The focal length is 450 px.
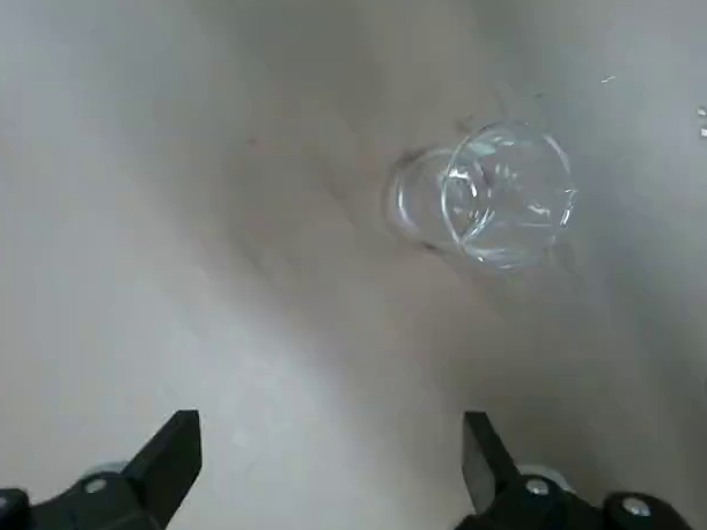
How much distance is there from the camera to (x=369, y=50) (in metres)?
0.375

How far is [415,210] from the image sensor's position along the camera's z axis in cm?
40.0

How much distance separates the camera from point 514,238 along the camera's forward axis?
421mm

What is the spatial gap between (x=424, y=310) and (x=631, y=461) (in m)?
0.301

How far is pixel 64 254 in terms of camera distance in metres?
0.352

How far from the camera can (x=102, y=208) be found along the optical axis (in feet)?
1.159

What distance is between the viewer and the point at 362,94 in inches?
14.91

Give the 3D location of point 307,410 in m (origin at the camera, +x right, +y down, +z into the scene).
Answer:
(-0.042, 0.131, 0.404)

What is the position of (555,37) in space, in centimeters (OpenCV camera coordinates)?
(18.3, -20.5, 40.3)

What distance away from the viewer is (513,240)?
421mm

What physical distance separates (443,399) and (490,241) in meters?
0.157

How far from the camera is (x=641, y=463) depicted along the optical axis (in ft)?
1.580

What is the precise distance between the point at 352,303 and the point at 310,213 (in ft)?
0.286

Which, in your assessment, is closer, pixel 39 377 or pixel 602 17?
pixel 39 377

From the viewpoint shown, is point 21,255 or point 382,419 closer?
point 21,255

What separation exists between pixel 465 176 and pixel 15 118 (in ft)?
1.179

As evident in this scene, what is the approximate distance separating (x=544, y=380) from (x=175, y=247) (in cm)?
37.0

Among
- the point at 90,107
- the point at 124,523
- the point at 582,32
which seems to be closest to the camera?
the point at 124,523

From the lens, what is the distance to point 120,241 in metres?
0.358

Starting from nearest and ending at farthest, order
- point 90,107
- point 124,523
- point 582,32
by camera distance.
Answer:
point 124,523 → point 90,107 → point 582,32

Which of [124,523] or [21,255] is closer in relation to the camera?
[124,523]

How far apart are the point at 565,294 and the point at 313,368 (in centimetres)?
25.6

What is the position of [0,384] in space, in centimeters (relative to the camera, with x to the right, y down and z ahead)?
(-28.0, 9.5, 35.5)
